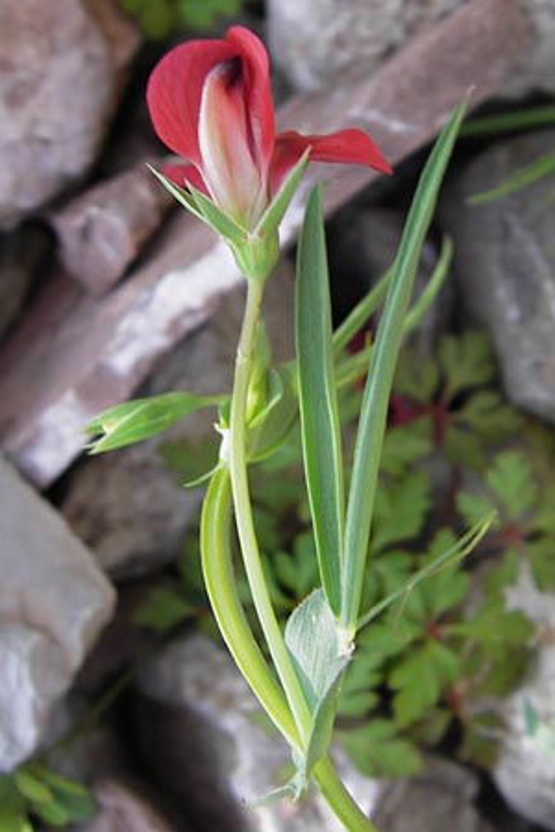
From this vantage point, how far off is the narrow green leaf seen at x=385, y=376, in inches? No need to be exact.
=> Depth: 7 inches.
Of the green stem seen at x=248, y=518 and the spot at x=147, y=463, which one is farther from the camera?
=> I think the spot at x=147, y=463.
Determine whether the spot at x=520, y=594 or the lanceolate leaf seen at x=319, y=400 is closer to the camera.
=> The lanceolate leaf seen at x=319, y=400.
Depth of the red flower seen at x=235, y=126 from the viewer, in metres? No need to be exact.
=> It's roughly 0.18 metres from the lens.
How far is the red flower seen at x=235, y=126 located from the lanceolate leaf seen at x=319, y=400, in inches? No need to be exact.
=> approx 1 inch
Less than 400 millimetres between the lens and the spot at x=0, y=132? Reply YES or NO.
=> YES.
